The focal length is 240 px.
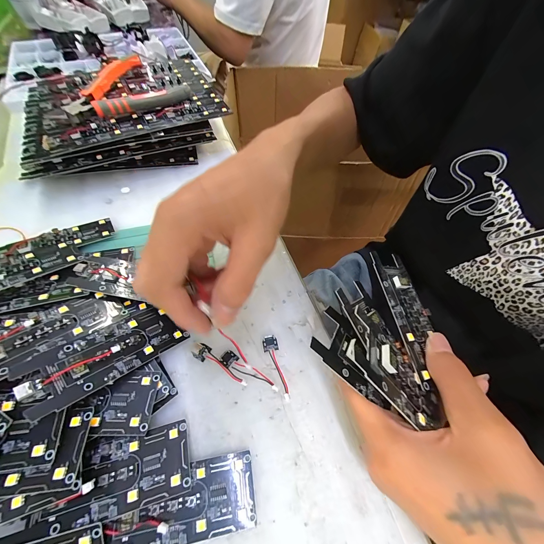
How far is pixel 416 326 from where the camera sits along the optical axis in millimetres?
175

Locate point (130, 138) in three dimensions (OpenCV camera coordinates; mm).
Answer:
(-162, -153, 280)

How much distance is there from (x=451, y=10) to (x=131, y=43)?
52.0 cm

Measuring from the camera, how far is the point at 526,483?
10.9 centimetres

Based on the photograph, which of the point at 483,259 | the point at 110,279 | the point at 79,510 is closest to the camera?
the point at 79,510

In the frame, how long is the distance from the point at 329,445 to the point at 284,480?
3.7 centimetres

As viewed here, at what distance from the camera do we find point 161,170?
316mm

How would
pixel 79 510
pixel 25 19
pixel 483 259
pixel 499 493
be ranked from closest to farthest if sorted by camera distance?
pixel 499 493
pixel 79 510
pixel 483 259
pixel 25 19

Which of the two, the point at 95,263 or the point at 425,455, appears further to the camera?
the point at 95,263

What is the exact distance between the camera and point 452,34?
0.20 m

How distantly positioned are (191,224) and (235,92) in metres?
0.68

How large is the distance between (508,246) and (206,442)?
28.4 centimetres

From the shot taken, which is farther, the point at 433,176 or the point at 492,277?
the point at 433,176

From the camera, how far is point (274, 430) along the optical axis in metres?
0.17

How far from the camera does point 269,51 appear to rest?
66.8 cm

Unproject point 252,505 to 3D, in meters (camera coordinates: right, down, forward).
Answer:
(-0.012, 0.146, 0.152)

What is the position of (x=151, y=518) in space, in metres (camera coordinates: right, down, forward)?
(-0.071, 0.144, 0.143)

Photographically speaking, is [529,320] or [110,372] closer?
[110,372]

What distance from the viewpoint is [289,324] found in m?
0.22

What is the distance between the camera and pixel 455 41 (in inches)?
7.82

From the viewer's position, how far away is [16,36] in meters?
0.58

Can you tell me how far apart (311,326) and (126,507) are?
0.17 m

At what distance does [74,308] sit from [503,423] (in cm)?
27.8
